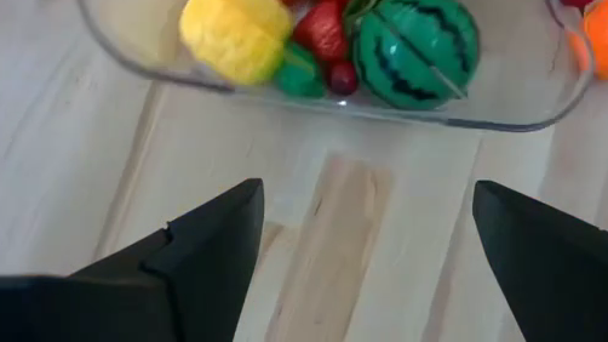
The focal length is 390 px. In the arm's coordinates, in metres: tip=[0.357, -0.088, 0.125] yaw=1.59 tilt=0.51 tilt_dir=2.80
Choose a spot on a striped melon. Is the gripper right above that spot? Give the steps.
Striped melon: at (414, 49)
Spot straight below the gripper: (314, 186)
Offset right in the picture ≈ 0.037 m
Offset up in the picture ≈ 0.062 m
Picture right, in the arm's axes = (cos(yaw), sin(yaw)) = (cos(1.59), sin(1.59)) = (-0.019, 1.000)
Picture up, in the arm's axes = (-sin(yaw), cos(yaw)) = (-1.000, -0.019)
Move = offset right × picture right + offset up × picture up = 0.037 × (-0.019, 1.000) + 0.062 × (-1.000, -0.019) = (-0.063, 0.036) m
New position = tip + move = (0.357, -0.088) + (-0.063, 0.036) = (0.294, -0.052) m
Length of the move = √((-0.063)² + 0.036²) = 0.073 m
Lined up (within 0.02 m)? 0.073 ≥ 0.02, so no
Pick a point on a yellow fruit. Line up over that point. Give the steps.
Yellow fruit: at (233, 23)
Spot straight below the gripper: (314, 186)
Offset right in the picture ≈ -0.044 m
Offset up in the picture ≈ 0.074 m
Picture right, in the arm's axes = (cos(yaw), sin(yaw)) = (cos(1.59), sin(1.59)) = (-0.019, 1.000)
Picture up, in the arm's axes = (-sin(yaw), cos(yaw)) = (-1.000, -0.019)
Move = offset right × picture right + offset up × picture up = -0.044 × (-0.019, 1.000) + 0.074 × (-1.000, -0.019) = (-0.073, -0.045) m
New position = tip + move = (0.357, -0.088) + (-0.073, -0.045) = (0.284, -0.133) m
Length of the move = √((-0.073)² + (-0.045)²) = 0.086 m
Lined up to begin with (within 0.02 m)? 0.086 ≥ 0.02, so no
